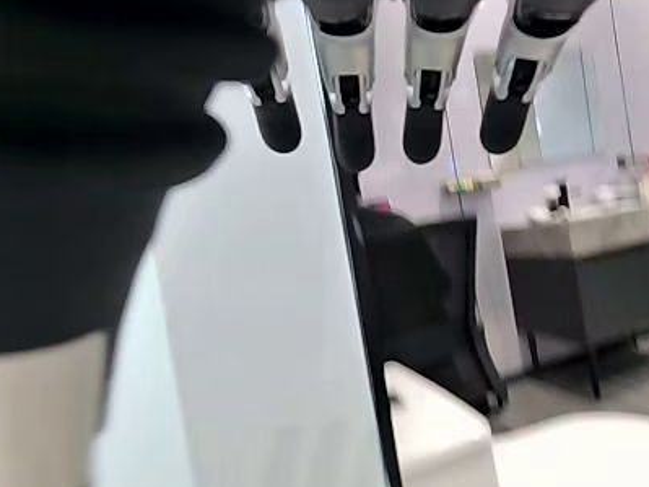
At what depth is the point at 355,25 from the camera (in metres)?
0.12

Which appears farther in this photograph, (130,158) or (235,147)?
(235,147)

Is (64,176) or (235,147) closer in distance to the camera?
(64,176)

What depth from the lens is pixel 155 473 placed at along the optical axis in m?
0.26

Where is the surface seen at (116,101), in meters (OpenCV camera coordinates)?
(-0.022, -0.015, 0.057)

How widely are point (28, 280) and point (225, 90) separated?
21.0 cm

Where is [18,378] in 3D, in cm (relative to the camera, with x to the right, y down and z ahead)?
(-4.3, 1.9, 7.8)

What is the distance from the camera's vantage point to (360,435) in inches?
11.15

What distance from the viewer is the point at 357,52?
5.09 inches

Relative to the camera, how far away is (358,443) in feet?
0.93

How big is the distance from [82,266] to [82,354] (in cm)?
1.7

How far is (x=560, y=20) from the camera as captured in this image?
114 millimetres

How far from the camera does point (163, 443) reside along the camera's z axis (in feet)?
0.84

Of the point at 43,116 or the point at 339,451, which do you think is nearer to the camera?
the point at 43,116

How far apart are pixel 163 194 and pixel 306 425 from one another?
224 mm

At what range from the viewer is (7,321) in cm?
7.3

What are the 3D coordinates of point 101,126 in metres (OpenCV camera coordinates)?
(-0.024, -0.013, 0.059)

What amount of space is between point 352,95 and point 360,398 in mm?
186

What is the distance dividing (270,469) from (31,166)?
242 millimetres

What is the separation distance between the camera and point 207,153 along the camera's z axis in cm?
7.0

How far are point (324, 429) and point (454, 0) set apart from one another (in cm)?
22.9
